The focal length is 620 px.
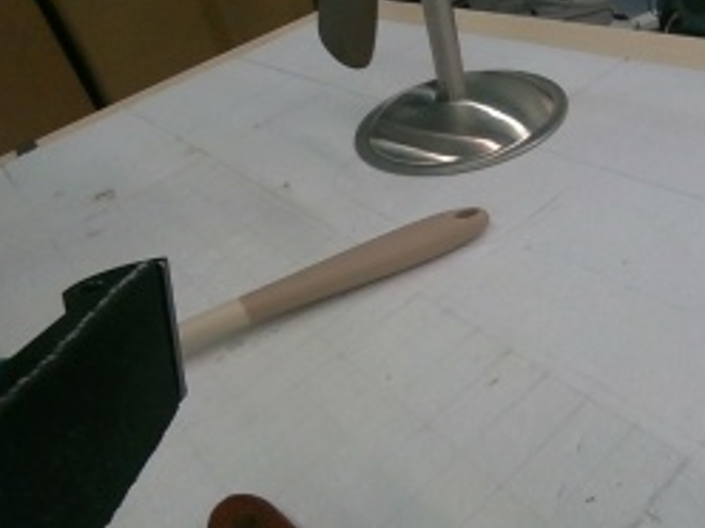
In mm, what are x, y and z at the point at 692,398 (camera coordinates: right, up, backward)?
(119, -47, -206)

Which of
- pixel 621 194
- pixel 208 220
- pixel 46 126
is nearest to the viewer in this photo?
pixel 621 194

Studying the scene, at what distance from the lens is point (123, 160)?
0.522 meters

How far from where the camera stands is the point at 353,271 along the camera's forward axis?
299mm

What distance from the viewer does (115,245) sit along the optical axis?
0.414 meters

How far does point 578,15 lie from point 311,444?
240.6cm

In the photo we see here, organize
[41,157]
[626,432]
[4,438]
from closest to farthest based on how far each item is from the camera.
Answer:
[4,438], [626,432], [41,157]

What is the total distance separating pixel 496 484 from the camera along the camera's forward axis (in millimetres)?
205

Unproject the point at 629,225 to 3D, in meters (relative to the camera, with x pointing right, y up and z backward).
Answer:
(0.133, 0.018, -0.286)

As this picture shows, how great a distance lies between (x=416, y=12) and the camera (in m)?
0.679

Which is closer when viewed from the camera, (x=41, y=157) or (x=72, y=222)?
(x=72, y=222)

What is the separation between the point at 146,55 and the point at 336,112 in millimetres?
1599

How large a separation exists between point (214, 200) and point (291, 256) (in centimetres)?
10.7

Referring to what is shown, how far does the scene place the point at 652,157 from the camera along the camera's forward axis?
32.2 cm

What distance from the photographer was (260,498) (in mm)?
217

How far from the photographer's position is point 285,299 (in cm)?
29.7

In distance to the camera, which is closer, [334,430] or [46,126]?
[334,430]

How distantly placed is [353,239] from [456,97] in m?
0.139

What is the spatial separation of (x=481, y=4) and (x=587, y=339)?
265.8 cm

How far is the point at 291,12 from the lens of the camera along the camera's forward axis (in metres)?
2.068

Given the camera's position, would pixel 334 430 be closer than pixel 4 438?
No

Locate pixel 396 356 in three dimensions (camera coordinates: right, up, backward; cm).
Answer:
(1.9, -4.0, -26.5)

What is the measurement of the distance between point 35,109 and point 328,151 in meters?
1.694
